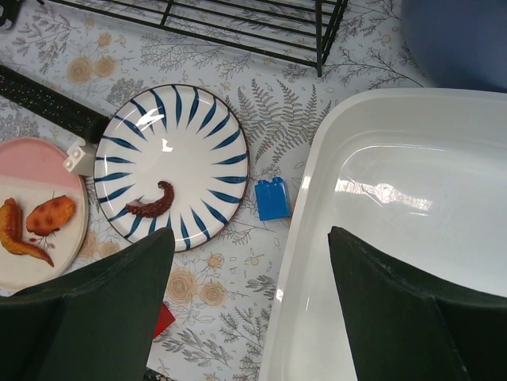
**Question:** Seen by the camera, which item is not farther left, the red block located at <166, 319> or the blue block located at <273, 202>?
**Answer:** The blue block.

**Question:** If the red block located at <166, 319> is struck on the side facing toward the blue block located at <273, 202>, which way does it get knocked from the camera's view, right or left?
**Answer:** Left.

